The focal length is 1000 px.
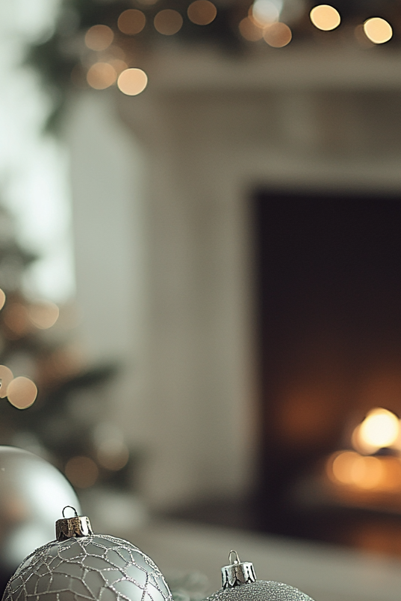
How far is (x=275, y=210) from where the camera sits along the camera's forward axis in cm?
274

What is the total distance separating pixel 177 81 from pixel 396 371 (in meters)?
0.94

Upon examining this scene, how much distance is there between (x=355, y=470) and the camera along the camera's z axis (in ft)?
8.76

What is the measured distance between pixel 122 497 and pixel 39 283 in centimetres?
74

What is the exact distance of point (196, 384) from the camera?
2.88 meters

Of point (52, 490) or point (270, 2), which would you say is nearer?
point (52, 490)

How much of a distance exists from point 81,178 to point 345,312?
804 millimetres

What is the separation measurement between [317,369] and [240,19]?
3.12 feet

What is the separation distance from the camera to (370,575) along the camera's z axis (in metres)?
2.36

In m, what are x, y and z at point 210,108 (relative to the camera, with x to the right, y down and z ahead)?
(0.03, -0.52, 2.74)

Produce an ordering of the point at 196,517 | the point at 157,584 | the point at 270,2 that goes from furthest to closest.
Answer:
the point at 196,517
the point at 270,2
the point at 157,584

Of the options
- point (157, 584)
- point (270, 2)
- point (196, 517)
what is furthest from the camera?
point (196, 517)

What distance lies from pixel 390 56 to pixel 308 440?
3.58ft

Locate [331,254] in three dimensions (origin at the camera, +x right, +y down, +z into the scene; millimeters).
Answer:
(349, -120, 2675)

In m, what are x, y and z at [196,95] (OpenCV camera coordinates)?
(-0.01, -0.55, 2.74)

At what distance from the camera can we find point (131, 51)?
2.51 meters

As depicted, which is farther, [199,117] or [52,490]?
[199,117]

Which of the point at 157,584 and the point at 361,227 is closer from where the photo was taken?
the point at 157,584

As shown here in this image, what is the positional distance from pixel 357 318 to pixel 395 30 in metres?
0.78

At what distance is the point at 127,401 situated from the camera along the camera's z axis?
2768 mm

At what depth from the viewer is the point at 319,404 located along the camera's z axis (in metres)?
2.78

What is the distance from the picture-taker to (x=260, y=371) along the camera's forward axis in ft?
9.30

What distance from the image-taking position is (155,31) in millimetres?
2480
